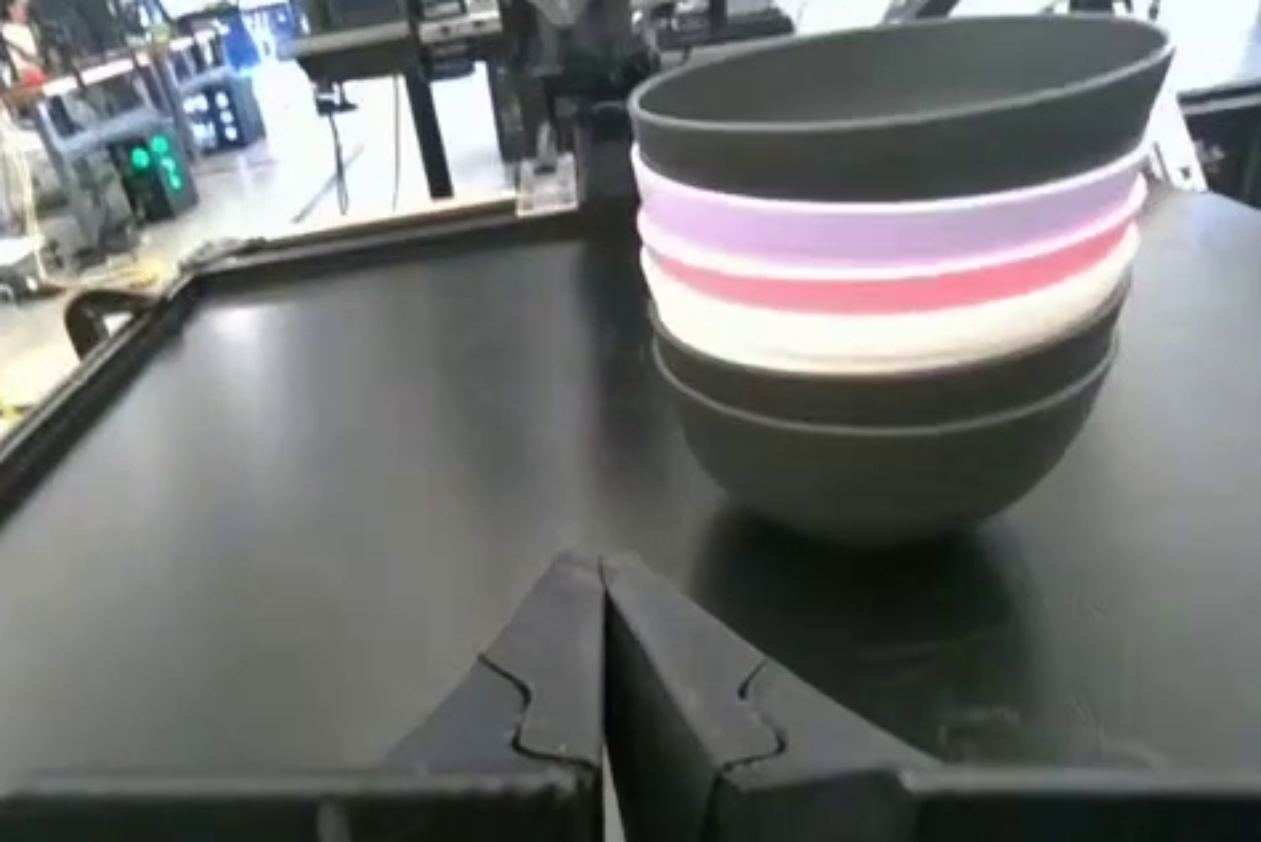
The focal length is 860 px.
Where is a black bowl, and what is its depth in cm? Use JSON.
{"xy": [757, 131], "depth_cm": 21.9}
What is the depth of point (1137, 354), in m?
0.398
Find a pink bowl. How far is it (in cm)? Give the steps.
Location: (773, 229)
Edges: (644, 210), (1113, 207)
Span in the image = √((1113 - 644)² + (210 - 207)²) = 469 px
Actual span ≈ 12.7 cm
Depth = focal length · actual span / span in the image = 860 · 12.7 / 469 = 23.3 cm
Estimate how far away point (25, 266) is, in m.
4.435
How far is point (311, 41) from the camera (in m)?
1.256
